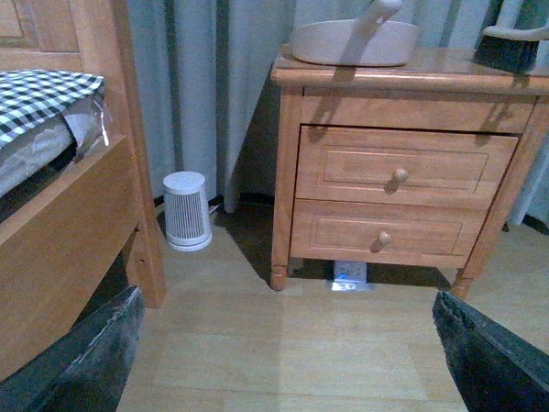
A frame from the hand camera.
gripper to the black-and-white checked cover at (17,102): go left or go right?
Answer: Left
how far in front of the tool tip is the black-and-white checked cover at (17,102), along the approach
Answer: About 13.7 in
